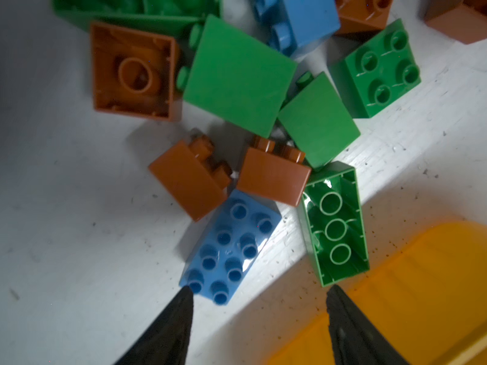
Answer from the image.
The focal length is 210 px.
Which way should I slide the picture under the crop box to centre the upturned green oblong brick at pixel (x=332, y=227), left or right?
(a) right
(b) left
b
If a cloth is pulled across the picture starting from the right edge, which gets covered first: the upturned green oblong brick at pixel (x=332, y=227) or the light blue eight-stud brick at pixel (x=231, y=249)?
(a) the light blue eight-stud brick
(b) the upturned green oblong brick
b
